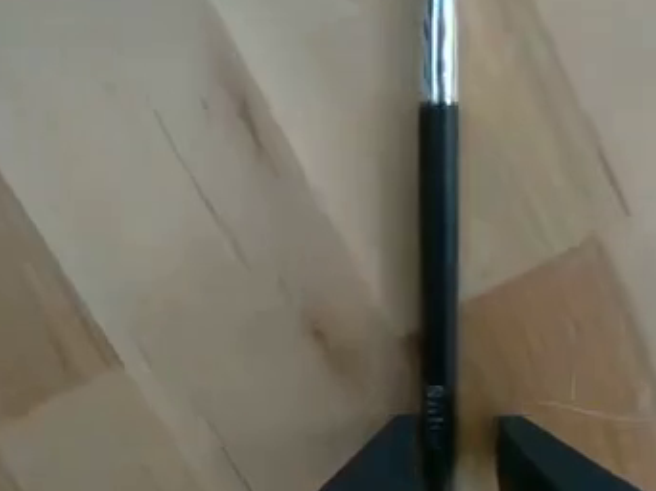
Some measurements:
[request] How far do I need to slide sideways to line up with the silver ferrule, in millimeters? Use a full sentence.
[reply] To line the gripper up with the silver ferrule, it needs to move 7 mm to the left.
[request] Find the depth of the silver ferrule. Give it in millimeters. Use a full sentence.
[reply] The range from the camera to the silver ferrule is 93 mm.
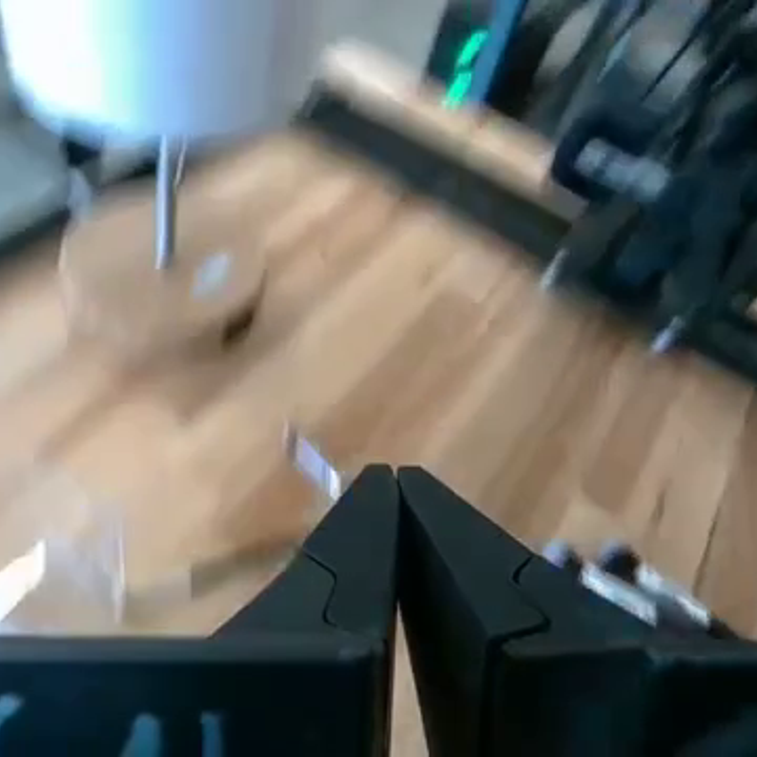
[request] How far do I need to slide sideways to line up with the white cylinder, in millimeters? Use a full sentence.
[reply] To line the gripper up with the white cylinder, it needs to move 79 mm to the left.
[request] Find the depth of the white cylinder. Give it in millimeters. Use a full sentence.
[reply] The range from the camera to the white cylinder is 304 mm.
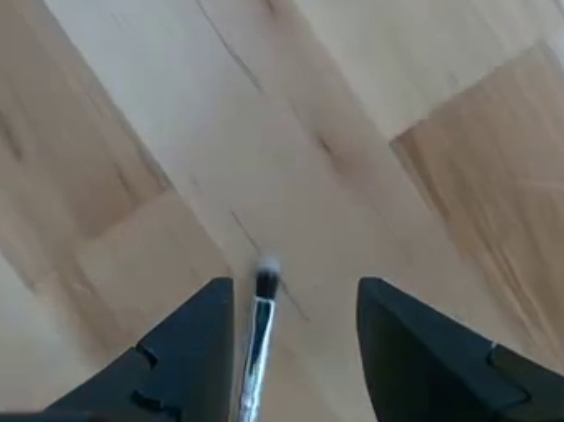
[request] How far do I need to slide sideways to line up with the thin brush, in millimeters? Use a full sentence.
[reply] To line the gripper up with the thin brush, it needs to move 8 mm to the left.
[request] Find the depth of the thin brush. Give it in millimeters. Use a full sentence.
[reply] The range from the camera to the thin brush is 118 mm.
